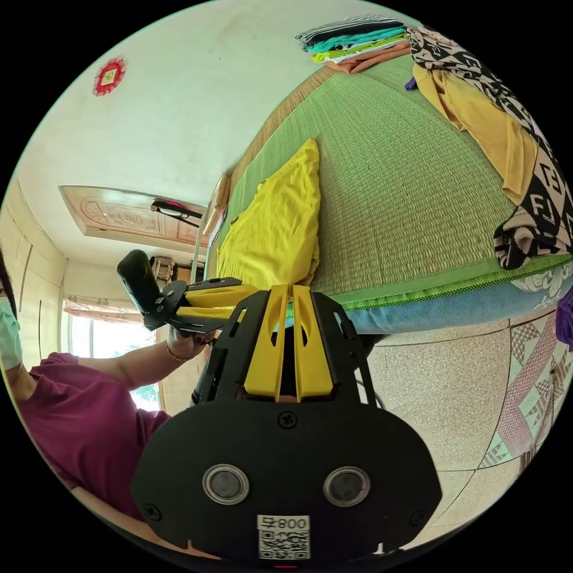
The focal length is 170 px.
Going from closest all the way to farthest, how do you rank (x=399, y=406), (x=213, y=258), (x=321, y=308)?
(x=321, y=308), (x=399, y=406), (x=213, y=258)

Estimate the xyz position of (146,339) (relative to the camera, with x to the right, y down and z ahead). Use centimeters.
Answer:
(-251.4, 88.2, 231.3)

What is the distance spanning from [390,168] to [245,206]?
59.9cm

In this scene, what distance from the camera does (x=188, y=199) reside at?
117.0 cm

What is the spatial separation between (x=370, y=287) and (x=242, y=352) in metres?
0.17

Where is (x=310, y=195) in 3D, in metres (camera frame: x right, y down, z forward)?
(0.046, -0.172, 0.269)

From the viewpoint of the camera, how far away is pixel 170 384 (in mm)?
2319

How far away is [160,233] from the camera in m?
1.69

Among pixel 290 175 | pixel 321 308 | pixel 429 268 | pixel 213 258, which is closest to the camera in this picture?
pixel 321 308

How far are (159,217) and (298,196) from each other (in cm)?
184.9

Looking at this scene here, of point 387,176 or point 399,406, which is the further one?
point 399,406

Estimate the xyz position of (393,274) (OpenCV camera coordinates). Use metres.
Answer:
(0.119, -0.018, 0.160)

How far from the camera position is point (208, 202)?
4.137ft

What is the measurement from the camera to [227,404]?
4.7cm

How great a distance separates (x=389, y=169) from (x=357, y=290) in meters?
0.18

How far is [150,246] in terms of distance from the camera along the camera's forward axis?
1.75m

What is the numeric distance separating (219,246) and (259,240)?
56.2 cm

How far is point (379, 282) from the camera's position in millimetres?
173

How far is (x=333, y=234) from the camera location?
24.3cm

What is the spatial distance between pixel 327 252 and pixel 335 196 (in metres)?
0.10

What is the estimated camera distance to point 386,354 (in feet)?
2.03

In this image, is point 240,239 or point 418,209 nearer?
point 418,209

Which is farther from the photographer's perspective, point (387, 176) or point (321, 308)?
point (387, 176)
